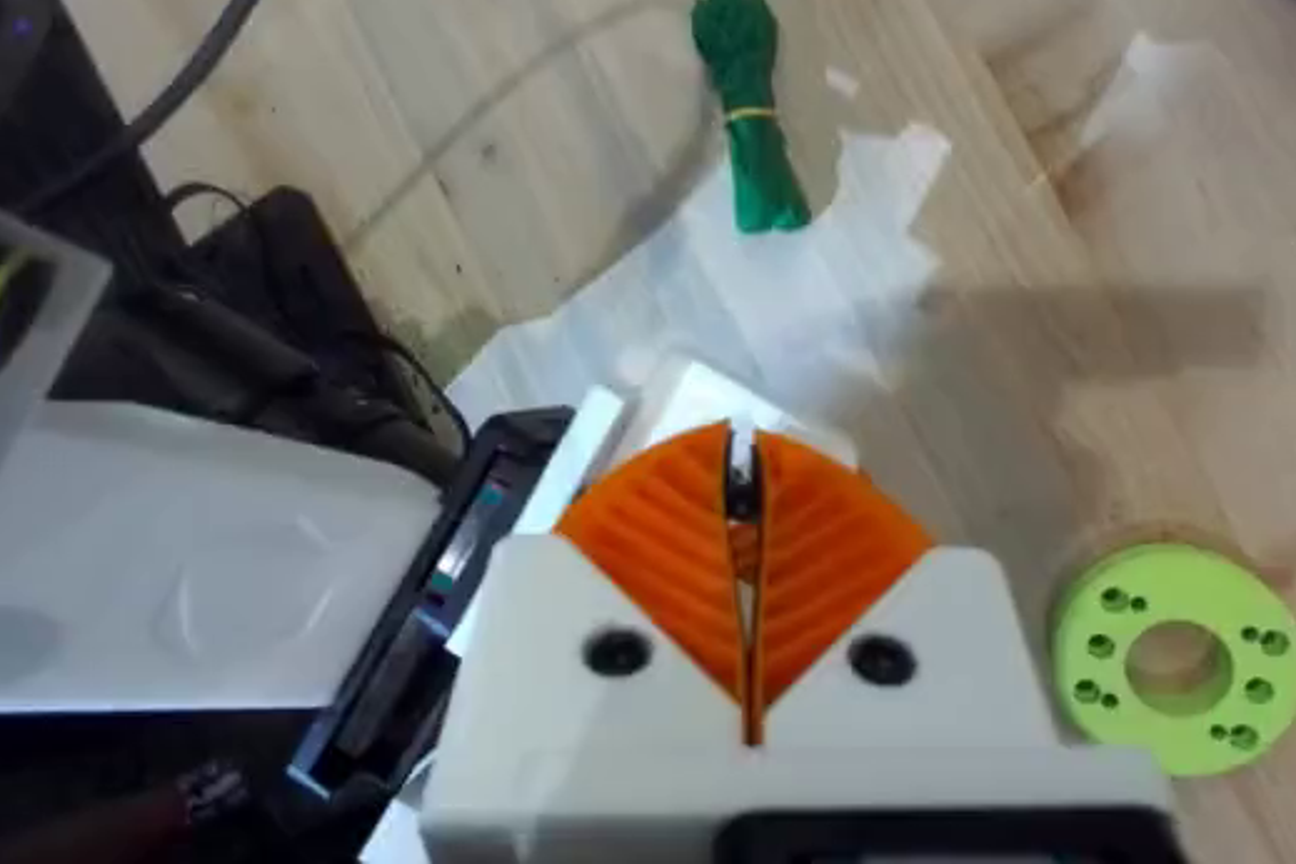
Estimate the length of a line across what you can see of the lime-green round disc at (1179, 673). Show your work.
True size ≈ 9.0 cm
Opposite edges: (1179, 545), (1179, 775)
Size in pixels = 775 - 545 = 230 px
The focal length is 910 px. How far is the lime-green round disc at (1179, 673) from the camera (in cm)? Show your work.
Depth = focal length · true size / size in pixels = 910 · 9.0 / 230 = 35.6 cm
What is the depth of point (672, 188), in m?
0.392
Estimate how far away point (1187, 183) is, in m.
0.348
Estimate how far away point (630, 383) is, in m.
0.403
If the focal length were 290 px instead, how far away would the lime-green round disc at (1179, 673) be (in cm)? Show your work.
Depth = focal length · true size / size in pixels = 290 · 9.0 / 230 = 11.3 cm
